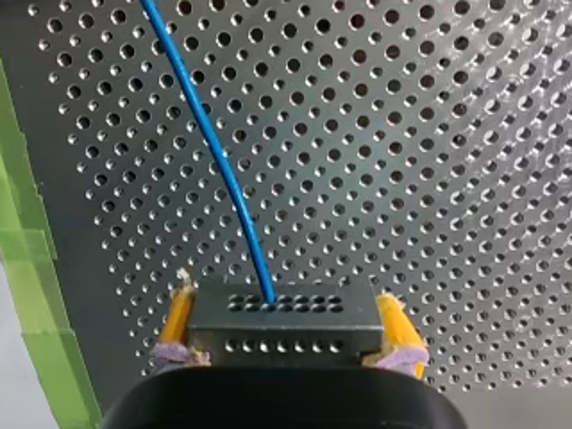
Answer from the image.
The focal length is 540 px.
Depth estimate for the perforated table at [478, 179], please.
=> 363 millimetres from the camera.
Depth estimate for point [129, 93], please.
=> 344 millimetres from the camera.
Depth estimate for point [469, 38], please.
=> 325 millimetres from the camera.
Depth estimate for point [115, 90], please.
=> 343 millimetres from the camera.
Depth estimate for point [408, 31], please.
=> 326 millimetres from the camera.
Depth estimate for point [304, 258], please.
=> 392 millimetres from the camera.
